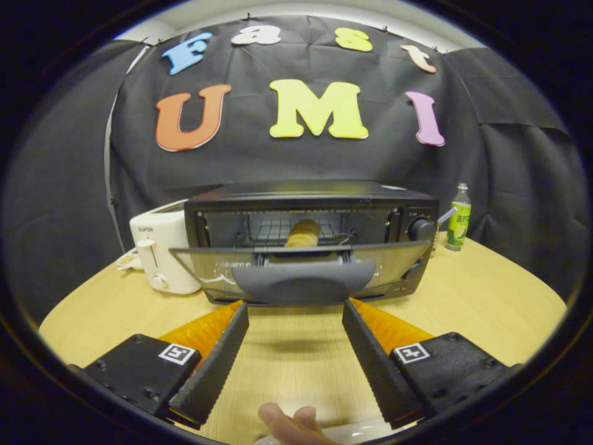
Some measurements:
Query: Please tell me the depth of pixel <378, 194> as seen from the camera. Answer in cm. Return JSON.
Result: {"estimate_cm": 22.5}
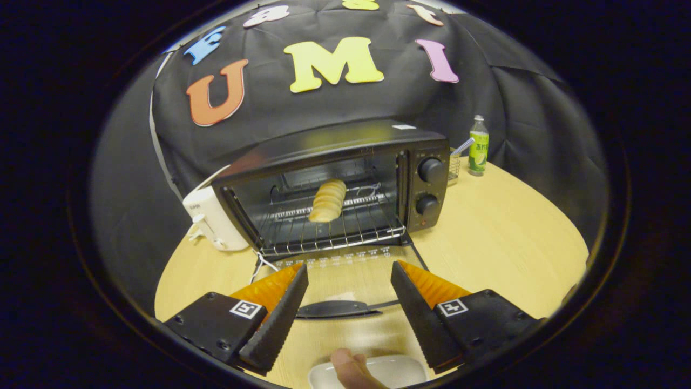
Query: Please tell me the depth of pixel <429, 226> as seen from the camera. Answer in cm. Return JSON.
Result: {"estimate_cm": 28.3}
